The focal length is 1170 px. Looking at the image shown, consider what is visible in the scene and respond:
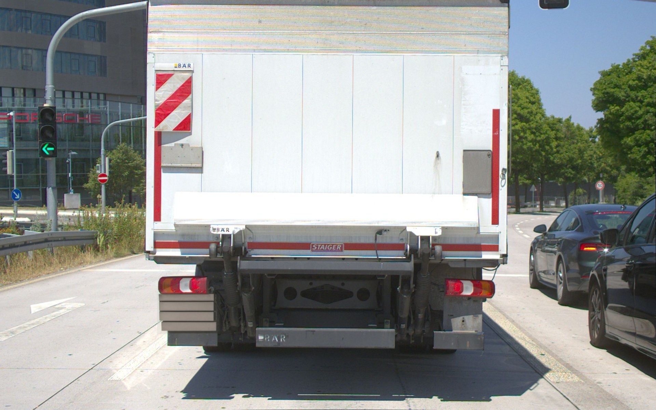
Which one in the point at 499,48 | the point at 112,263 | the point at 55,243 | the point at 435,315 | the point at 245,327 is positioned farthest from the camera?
the point at 112,263

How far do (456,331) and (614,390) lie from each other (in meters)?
1.81

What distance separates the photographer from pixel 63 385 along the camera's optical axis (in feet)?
30.2

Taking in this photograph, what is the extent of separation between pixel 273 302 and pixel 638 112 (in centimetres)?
6483

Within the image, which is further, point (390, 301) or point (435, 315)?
point (435, 315)

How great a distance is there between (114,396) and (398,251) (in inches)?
95.8

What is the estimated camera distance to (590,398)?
29.1 feet

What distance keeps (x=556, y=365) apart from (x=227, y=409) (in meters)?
3.56

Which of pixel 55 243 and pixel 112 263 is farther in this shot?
pixel 112 263

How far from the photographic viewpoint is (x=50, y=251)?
23.9m

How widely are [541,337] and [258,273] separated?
3672 millimetres

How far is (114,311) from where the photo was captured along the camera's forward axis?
1473 centimetres

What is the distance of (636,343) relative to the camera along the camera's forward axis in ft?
36.3

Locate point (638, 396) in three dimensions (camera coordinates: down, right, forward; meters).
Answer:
(1.49, 2.40, 8.98)

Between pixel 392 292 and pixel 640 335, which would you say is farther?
pixel 640 335

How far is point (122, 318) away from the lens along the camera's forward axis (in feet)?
45.7

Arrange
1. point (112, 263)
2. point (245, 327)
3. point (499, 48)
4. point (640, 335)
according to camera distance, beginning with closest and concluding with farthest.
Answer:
point (499, 48) < point (245, 327) < point (640, 335) < point (112, 263)

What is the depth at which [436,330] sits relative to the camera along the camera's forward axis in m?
8.46

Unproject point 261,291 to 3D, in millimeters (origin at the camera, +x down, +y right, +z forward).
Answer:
(786, -559, 10210)

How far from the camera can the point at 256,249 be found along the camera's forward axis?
26.3ft

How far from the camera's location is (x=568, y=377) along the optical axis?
978cm

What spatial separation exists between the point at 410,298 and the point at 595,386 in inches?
68.2

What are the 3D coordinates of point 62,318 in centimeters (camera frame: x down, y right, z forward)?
(139, -314, 1395)
